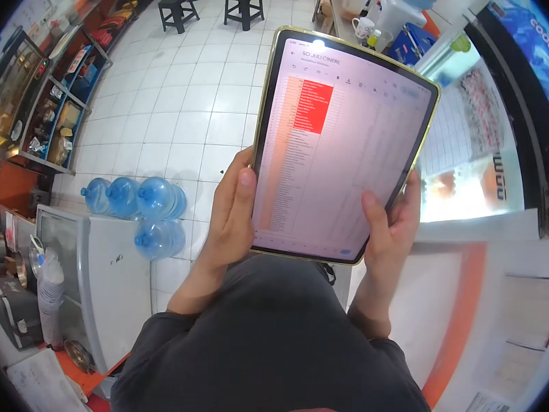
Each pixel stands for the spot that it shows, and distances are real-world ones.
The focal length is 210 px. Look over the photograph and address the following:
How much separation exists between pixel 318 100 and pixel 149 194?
1.253 metres

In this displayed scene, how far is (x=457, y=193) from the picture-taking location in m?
0.380

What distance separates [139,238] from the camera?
1027mm

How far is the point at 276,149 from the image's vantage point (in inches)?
7.67

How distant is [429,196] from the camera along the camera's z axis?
1.523 ft

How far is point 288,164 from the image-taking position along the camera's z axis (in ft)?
0.666

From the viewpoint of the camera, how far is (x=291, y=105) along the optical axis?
0.554 feet

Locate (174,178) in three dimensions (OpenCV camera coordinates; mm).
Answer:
(-814, -218, 1573)

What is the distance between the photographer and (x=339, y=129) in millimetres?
177

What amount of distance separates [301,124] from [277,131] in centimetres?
2.3

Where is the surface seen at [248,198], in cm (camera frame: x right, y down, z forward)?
(-2.6, -0.8, 20.7)

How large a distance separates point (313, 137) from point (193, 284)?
0.265 m

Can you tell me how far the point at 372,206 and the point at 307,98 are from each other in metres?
0.117

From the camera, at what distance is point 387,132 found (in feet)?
0.569

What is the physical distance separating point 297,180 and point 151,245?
1231 millimetres

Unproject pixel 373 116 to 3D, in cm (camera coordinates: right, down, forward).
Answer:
(9.0, -8.2, 16.6)

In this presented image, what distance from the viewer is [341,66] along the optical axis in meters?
0.144
